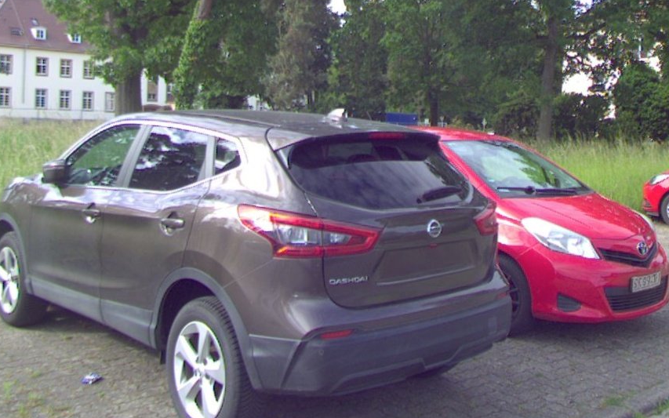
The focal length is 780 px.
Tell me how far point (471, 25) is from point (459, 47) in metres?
6.64

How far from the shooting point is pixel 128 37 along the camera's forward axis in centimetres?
3105

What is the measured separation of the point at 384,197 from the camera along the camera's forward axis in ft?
12.3

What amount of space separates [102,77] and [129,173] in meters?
27.2

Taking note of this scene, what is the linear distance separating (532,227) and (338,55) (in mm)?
53721

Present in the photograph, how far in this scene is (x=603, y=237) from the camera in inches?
224

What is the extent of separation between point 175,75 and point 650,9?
2227 cm

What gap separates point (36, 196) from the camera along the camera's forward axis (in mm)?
5430

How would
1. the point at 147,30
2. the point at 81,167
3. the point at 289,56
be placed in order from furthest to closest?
the point at 147,30, the point at 289,56, the point at 81,167

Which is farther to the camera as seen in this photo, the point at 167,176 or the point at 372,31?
the point at 372,31

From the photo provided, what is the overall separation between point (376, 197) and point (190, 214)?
3.04 ft

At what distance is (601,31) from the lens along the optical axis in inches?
1470

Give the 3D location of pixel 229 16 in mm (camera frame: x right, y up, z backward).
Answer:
(-4055, 7195, -29616)

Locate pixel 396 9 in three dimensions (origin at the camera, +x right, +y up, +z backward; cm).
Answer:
(435, 1336, -5313)

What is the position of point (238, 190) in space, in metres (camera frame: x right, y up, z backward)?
(-0.47, 0.09, -3.82)

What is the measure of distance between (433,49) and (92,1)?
113 ft

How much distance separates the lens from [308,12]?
2573cm

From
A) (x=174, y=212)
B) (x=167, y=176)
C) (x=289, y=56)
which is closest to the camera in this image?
(x=174, y=212)

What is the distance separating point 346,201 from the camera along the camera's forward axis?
3.62 metres

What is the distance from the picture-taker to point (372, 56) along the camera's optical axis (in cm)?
5719

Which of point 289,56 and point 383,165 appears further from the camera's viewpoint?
point 289,56

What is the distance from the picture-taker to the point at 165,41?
30.0 meters
